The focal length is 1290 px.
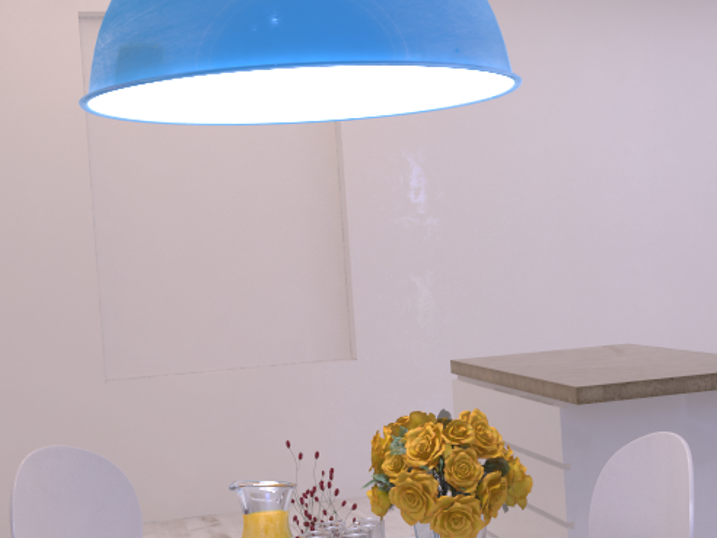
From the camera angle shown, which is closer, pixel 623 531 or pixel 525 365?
pixel 623 531

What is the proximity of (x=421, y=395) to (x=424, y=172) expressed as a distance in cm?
115

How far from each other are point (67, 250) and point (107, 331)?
46cm

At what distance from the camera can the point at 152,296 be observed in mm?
6537

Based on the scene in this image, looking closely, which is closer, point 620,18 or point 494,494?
point 494,494

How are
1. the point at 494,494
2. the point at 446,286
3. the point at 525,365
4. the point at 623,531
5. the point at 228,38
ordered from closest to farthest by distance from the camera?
the point at 228,38 → the point at 494,494 → the point at 623,531 → the point at 525,365 → the point at 446,286

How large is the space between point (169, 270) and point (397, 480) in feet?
15.9

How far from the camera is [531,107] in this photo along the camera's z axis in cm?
680

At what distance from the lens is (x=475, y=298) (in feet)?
22.1

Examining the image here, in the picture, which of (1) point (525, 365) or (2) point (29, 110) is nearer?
(1) point (525, 365)

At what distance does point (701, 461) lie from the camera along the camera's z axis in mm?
3425

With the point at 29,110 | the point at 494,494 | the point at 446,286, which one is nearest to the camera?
the point at 494,494

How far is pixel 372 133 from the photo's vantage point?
21.7ft

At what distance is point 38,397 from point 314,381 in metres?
1.31

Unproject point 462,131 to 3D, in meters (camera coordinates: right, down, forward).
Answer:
(0.54, -0.71, 6.73)

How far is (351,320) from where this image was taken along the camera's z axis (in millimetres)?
6667

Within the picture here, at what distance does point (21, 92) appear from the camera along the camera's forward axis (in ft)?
20.6

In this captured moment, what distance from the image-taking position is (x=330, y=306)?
265 inches

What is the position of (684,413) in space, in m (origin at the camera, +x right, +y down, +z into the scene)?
(0.88, 0.39, 3.41)

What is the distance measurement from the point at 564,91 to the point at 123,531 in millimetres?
4467

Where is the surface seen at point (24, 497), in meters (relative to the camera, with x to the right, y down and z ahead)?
(-0.68, 0.47, 2.73)

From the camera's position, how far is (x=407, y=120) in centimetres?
667

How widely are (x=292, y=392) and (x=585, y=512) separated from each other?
3309 millimetres
